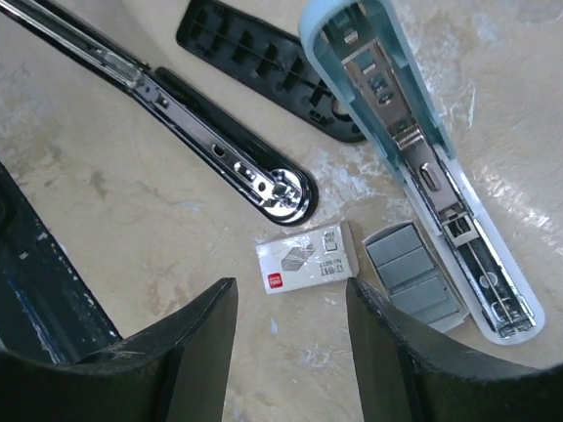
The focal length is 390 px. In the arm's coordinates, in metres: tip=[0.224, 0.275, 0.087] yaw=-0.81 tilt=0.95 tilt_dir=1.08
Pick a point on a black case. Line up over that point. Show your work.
Black case: at (261, 56)
Spot straight below the gripper: (340, 273)
Offset right in the image ≈ -0.052 m
Offset up in the image ≈ 0.134 m
Image right, in the arm's axes = (cos(yaw), sin(yaw)) = (cos(-0.81), sin(-0.81)) = (0.689, -0.724)
Image up, in the arm's axes = (-sin(yaw), cos(yaw)) = (0.724, 0.689)
Move = offset right × image right + offset up × image up = -0.052 × (0.689, -0.724) + 0.134 × (0.724, 0.689) = (0.061, 0.130) m
New position = tip + move = (0.224, 0.275) + (0.061, 0.130) = (0.285, 0.405) m
Distance to move = √(0.061² + 0.130²) = 0.144 m
Lined up to begin with (within 0.02 m)? 0.144 ≥ 0.02, so no
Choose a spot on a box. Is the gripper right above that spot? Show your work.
Box: at (313, 258)
Spot straight below the gripper: (340, 273)
Offset right in the image ≈ -0.016 m
Offset up in the image ≈ 0.008 m
Image right, in the arm's axes = (cos(yaw), sin(yaw)) = (cos(-0.81), sin(-0.81)) = (0.689, -0.724)
Image up, in the arm's axes = (-sin(yaw), cos(yaw)) = (0.724, 0.689)
Move = offset right × image right + offset up × image up = -0.016 × (0.689, -0.724) + 0.008 × (0.724, 0.689) = (-0.005, 0.017) m
New position = tip + move = (0.224, 0.275) + (-0.005, 0.017) = (0.219, 0.292) m
Distance to move = √((-0.005)² + 0.017²) = 0.018 m
Lined up (within 0.02 m)? 0.018 < 0.02, so yes
